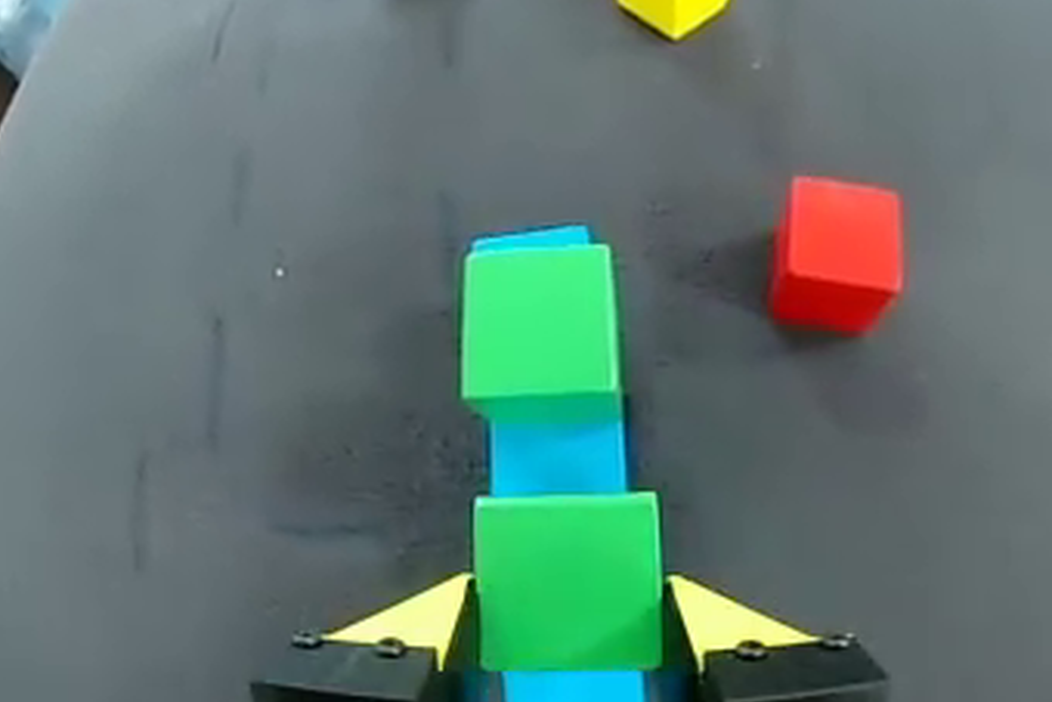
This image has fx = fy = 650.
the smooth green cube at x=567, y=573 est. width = 1.2 inches
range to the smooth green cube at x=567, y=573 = 4.0 inches
